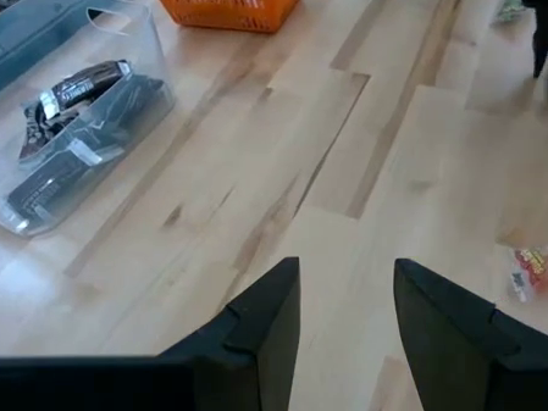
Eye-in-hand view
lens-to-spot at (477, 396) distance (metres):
0.060
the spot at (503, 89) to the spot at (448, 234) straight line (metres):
0.160
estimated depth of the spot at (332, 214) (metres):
0.274
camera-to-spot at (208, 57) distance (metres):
0.414
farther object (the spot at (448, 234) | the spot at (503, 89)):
spot at (503, 89)
